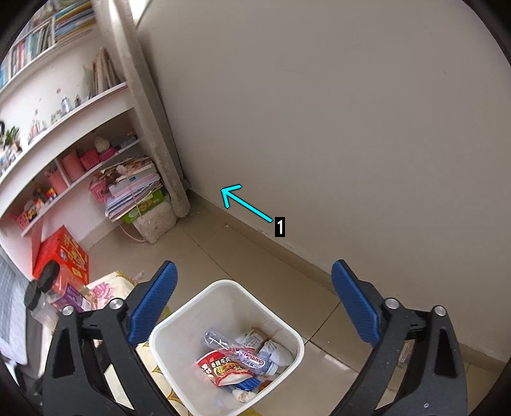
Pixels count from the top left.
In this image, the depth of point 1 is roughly 29.2 in.
